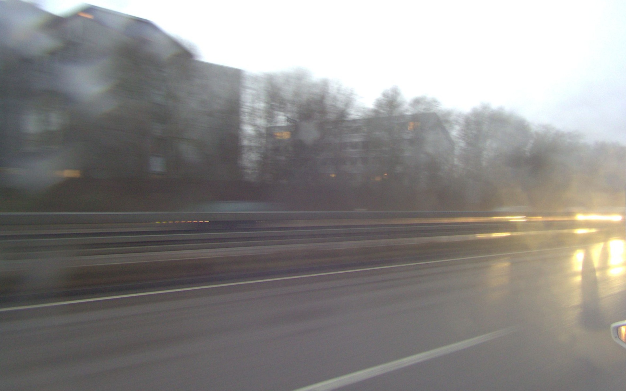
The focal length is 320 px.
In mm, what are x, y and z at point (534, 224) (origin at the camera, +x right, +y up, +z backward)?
(8605, -1027, -12585)

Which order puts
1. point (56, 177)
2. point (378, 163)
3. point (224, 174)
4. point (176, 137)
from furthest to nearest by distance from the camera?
point (378, 163)
point (224, 174)
point (176, 137)
point (56, 177)

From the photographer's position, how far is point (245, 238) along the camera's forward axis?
7014 mm

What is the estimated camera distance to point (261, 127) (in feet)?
90.5

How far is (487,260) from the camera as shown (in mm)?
8068

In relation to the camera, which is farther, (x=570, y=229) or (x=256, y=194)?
(x=256, y=194)

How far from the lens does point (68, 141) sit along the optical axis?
66.9ft

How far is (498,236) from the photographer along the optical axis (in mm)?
12984

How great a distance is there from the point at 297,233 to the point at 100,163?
82.1ft

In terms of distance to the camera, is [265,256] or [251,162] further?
[251,162]

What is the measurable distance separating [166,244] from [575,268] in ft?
29.4

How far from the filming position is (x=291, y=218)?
306 inches

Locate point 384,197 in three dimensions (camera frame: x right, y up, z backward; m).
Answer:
(7.81, 0.06, -36.21)

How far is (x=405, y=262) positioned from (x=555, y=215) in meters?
10.6

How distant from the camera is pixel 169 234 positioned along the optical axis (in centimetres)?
628

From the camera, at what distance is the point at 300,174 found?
2969 cm

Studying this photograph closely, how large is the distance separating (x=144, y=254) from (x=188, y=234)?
857mm

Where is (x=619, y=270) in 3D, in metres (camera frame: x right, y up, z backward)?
(6.74, -1.54, -7.10)

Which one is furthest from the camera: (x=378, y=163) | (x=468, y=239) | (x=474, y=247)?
(x=378, y=163)

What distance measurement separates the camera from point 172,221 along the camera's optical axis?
6.51 m

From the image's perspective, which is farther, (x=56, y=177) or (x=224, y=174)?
(x=224, y=174)

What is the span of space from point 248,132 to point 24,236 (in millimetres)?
22954

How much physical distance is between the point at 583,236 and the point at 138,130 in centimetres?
2754
